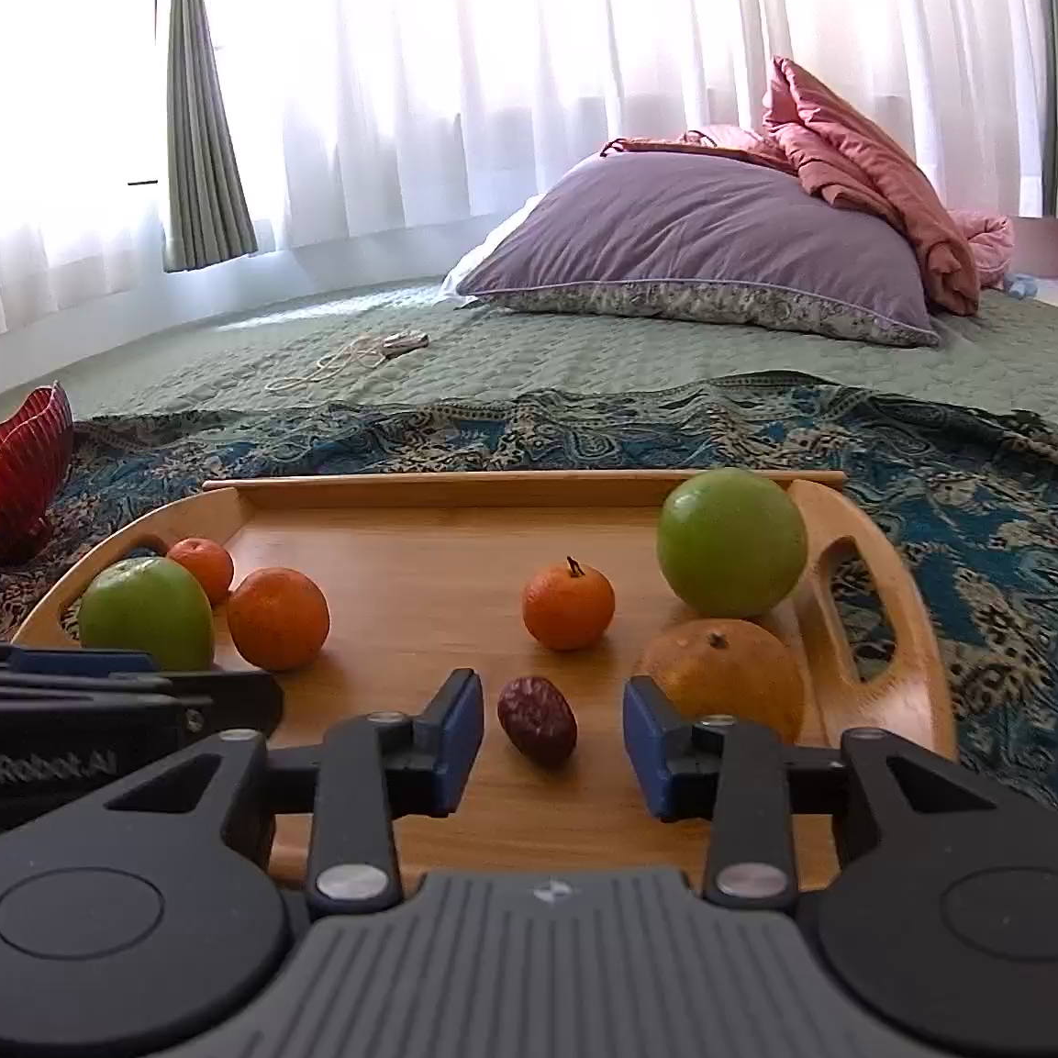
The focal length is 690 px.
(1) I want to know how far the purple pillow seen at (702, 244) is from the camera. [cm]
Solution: Somewhere near 80.4 cm.
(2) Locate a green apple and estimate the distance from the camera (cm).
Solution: (731, 542), 23.5 cm
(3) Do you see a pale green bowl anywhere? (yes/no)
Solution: No.
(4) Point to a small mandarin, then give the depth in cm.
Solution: (569, 602), 23.8 cm
